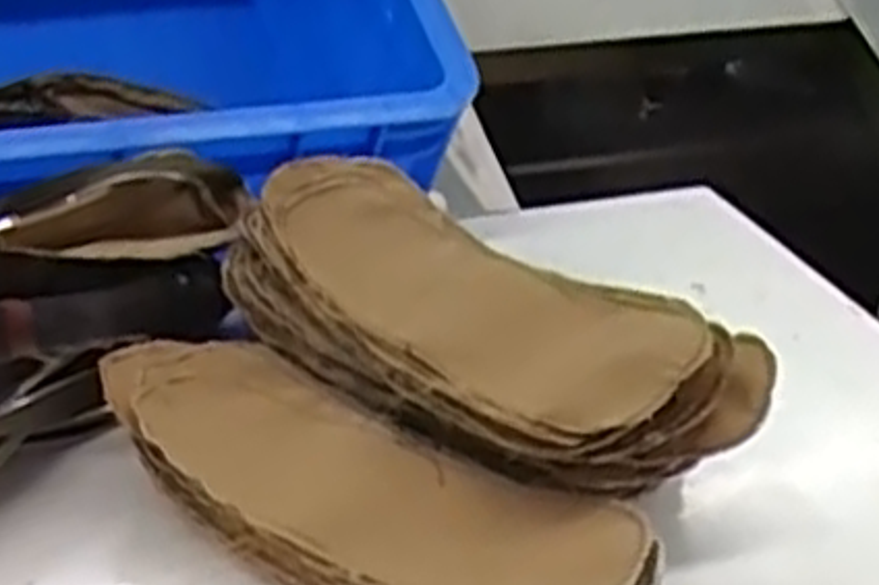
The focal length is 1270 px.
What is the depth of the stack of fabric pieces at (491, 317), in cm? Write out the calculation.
Endpoints: (247, 205), (749, 439)
Physical size ≈ 22.1 cm
Apparent size = √((749 − 247)² + (439 − 205)²) = 554 px
Depth = focal length × physical size / apparent size = 1270 × 22.1 / 554 = 50.7 cm
